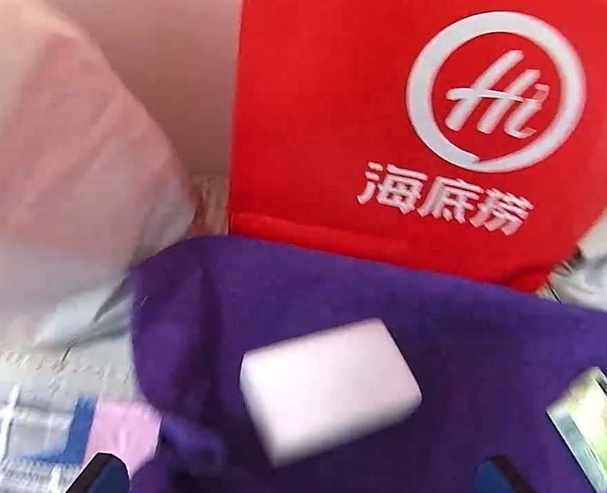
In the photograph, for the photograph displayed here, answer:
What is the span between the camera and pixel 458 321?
25.3cm

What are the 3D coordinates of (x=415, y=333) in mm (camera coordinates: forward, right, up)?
(247, 69, -51)

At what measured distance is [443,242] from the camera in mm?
238

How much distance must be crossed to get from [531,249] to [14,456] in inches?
12.63

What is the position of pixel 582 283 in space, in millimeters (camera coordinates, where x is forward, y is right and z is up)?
(291, 227, -18)

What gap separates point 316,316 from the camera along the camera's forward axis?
9.24 inches

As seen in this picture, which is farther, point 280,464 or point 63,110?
point 280,464

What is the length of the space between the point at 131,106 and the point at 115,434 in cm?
16.0

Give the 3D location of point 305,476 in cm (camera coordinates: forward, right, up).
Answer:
(18.2, 0.1, -11.0)

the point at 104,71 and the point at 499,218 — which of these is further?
the point at 499,218

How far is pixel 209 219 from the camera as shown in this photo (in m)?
0.248

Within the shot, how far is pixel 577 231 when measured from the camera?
22.7 centimetres

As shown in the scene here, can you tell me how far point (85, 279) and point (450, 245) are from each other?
0.197 meters

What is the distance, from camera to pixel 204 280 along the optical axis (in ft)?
0.713

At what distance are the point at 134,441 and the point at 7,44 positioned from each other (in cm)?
18.5

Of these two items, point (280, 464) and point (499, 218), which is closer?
point (280, 464)

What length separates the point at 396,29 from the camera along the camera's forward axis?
15.1 cm

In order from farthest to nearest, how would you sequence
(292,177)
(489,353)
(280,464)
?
(489,353), (292,177), (280,464)

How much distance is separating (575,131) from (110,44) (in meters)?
0.277

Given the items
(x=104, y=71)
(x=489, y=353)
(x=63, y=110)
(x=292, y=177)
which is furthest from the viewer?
(x=489, y=353)

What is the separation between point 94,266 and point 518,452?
0.258m

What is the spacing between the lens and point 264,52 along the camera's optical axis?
16.3 cm

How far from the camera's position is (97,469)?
0.082 metres
